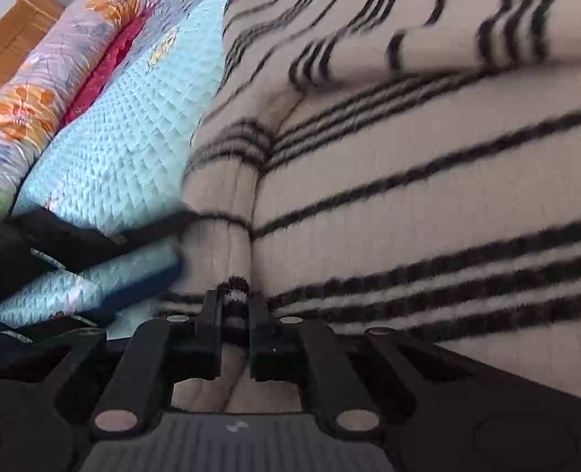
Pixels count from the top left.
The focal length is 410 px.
So how far away from us is the spot at pixel x=96, y=22 in this picture in centimetres? Round it. Don't use digits.
=> one hundred nine centimetres
The spot at pixel x=35, y=450 is how far from the camera in centimetres? Round it. Don't use digits.
=> four centimetres
From where the camera sits, does the spot at pixel x=256, y=176 lie nearer than the spot at pixel x=117, y=18? Yes or no?
=> yes
Tell me the distance between the camera and the spot at pixel x=538, y=10. (Unit: centimetres) Round it. Don't use digits.
=> eleven centimetres
Between the spot at pixel x=174, y=70 and the spot at pixel x=552, y=82, which is at greater depth?
=> the spot at pixel x=174, y=70
What distance is there between the spot at pixel x=35, y=450 and the spot at pixel x=538, y=10 in centimetres? Round it. Don't use digits.
=> seventeen centimetres
Report the point-to-point distance between the spot at pixel x=174, y=70 and the spot at pixel x=552, y=82. (Unit: centimetres) Round it. Don't use digits.
=> forty-nine centimetres
